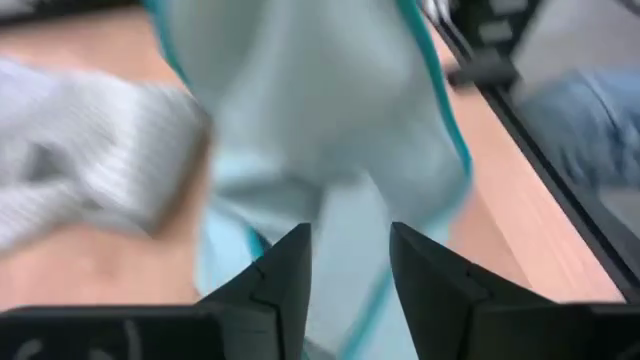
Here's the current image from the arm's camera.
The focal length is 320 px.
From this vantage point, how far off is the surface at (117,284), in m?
About 0.189 m.

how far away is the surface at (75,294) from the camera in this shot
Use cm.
About 18.7 cm.

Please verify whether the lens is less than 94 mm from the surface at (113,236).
No.

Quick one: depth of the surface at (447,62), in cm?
About 27.6 cm.

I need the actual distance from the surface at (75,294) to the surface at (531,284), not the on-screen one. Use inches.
About 10.2 in.

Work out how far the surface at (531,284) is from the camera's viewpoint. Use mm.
About 175 mm.

